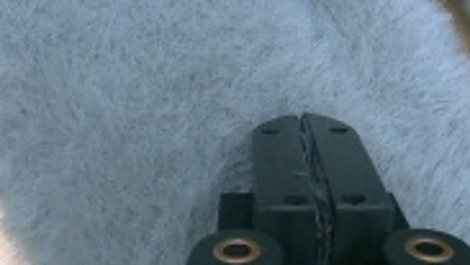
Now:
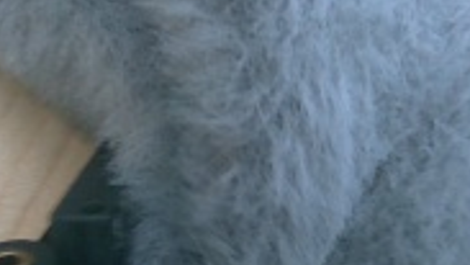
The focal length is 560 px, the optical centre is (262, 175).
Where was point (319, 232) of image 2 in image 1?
out of view
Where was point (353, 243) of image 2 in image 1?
out of view
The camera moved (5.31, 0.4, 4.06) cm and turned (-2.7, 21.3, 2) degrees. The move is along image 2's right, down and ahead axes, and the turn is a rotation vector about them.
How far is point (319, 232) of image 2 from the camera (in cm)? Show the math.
Match in image 1: out of view, so can't triangulate
Depth by eye ≈ 7.6 cm
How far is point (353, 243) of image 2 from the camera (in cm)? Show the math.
Match in image 1: out of view, so can't triangulate
Depth by eye ≈ 7.7 cm
